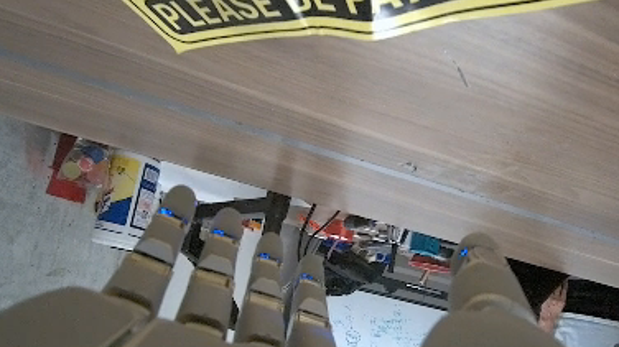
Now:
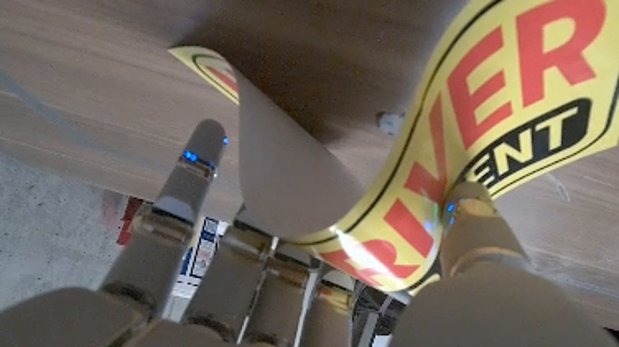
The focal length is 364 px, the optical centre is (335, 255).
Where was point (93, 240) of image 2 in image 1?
[17, 188]
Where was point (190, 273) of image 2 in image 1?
[130, 224]
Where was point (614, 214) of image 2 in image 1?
[508, 101]
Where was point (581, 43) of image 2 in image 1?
out of view
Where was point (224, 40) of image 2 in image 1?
out of view
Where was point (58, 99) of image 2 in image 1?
out of view
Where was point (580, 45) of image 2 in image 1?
out of view
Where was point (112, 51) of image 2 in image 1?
out of view
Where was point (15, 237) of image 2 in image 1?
out of view
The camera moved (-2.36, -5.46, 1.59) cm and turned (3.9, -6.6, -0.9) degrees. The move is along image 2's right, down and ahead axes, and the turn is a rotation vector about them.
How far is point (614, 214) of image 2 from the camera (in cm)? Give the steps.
Same point in image 1: (508, 101)
Lens distortion: small, but non-square pixels can throw off triangulation
Depth by eye ≈ 22.2 cm
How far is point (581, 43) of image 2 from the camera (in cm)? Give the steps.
Same point in image 1: out of view, so can't triangulate
Depth by eye ≈ 10.2 cm
